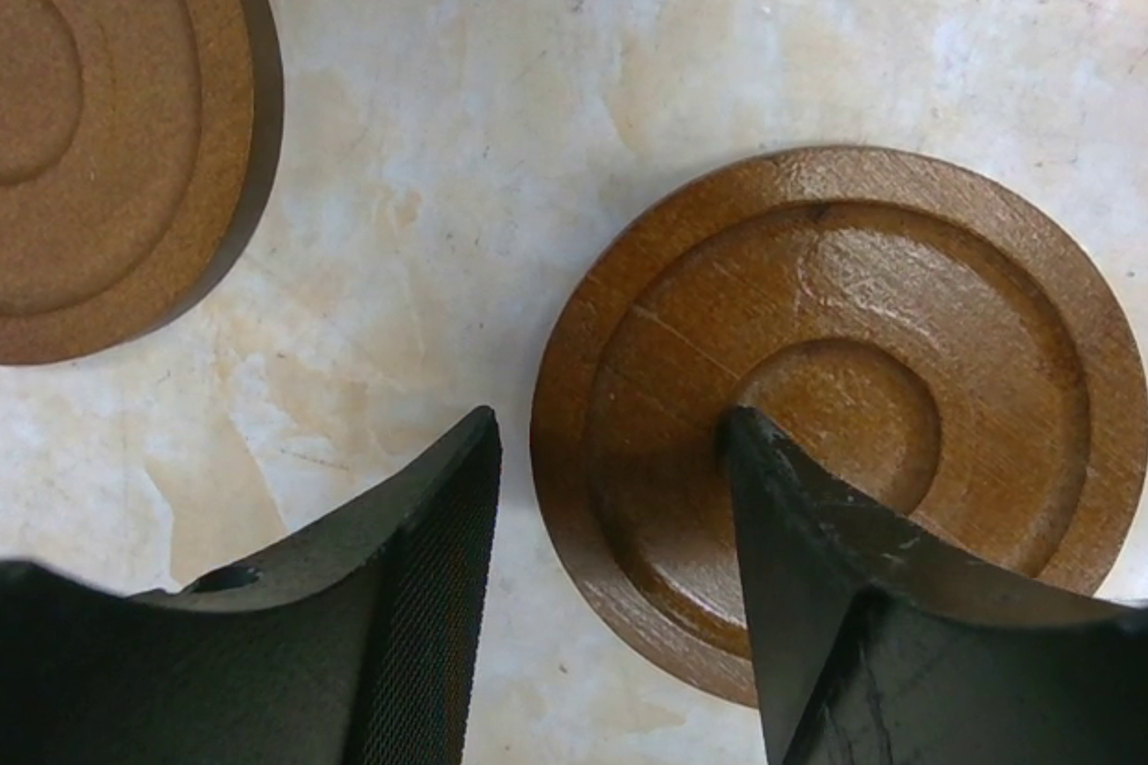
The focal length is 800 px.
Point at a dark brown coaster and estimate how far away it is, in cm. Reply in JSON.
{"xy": [843, 289], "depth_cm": 14.3}
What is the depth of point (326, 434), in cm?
16.5
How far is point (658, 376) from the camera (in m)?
0.150
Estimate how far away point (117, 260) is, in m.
0.151
